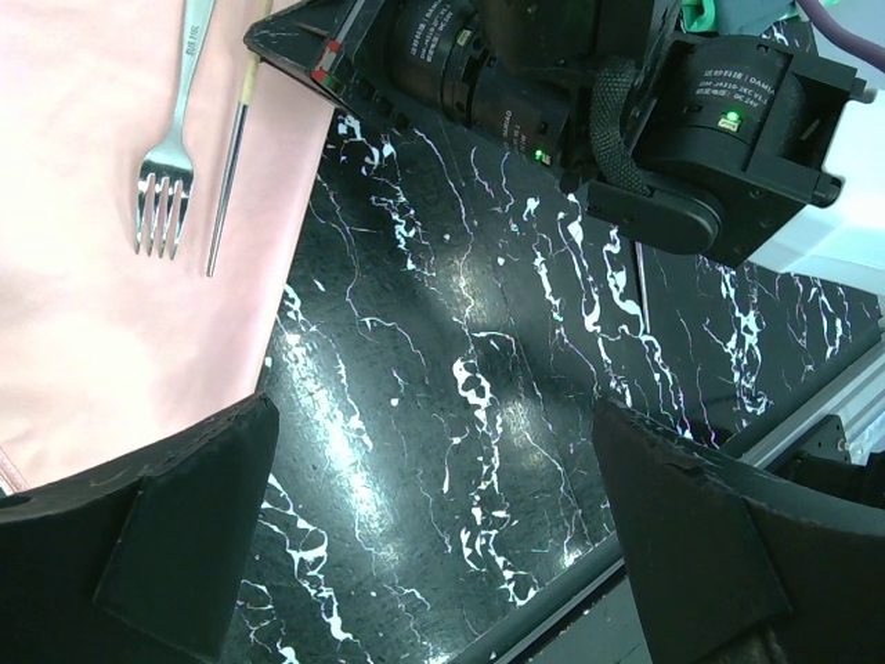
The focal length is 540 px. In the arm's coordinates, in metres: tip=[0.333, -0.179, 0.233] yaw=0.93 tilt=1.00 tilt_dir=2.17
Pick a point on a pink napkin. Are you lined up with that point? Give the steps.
Pink napkin: pixel (127, 346)
Where the gripper would land if lowered straight down: (285, 380)
Offset right in the image ≈ -0.089 m
Offset up in the image ≈ 0.019 m
Image right, in the arm's axes = (cos(yaw), sin(yaw)) = (cos(0.93), sin(0.93)) = (0.598, 0.802)
Image up, in the arm's axes = (-sin(yaw), cos(yaw)) = (-0.802, 0.598)
Move = offset right × image right + offset up × image up = -0.089 × (0.598, 0.802) + 0.019 × (-0.802, 0.598) = (-0.068, -0.060) m
Target = tip + move = (0.333, -0.179) + (-0.068, -0.060) = (0.265, -0.239) m
Distance to move = √((-0.068)² + (-0.060)²) = 0.091 m
Lined up (within 0.02 m)? 0.091 ≥ 0.02, so no
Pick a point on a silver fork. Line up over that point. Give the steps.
Silver fork: pixel (168, 166)
Where the gripper would land if lowered straight down: (285, 380)
Offset right in the image ≈ -0.073 m
Offset up in the image ≈ 0.123 m
Image right, in the arm's axes = (cos(yaw), sin(yaw)) = (cos(0.93), sin(0.93)) = (0.598, 0.802)
Image up, in the arm's axes = (-sin(yaw), cos(yaw)) = (-0.802, 0.598)
Move = offset right × image right + offset up × image up = -0.073 × (0.598, 0.802) + 0.123 × (-0.802, 0.598) = (-0.142, 0.015) m
Target = tip + move = (0.333, -0.179) + (-0.142, 0.015) = (0.191, -0.164) m
Distance to move = √((-0.142)² + 0.015²) = 0.143 m
Lined up before moving (within 0.02 m)? 0.143 ≥ 0.02, so no
